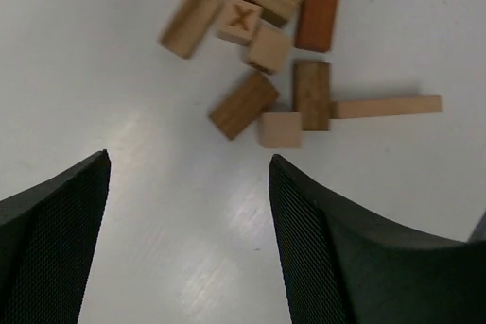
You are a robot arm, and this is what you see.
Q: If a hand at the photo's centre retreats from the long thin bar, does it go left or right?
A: Left
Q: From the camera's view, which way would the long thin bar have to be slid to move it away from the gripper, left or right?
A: Right
